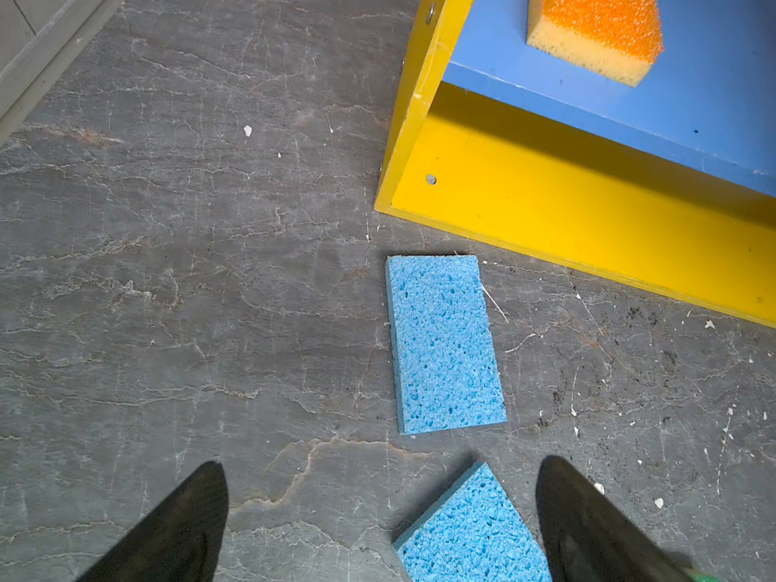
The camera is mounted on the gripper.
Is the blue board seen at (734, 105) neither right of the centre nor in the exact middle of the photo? no
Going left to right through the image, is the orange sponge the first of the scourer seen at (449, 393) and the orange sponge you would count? no
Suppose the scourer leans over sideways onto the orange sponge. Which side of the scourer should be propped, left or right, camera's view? right
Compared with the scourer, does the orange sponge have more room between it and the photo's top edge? no
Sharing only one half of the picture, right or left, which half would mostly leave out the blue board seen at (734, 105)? left
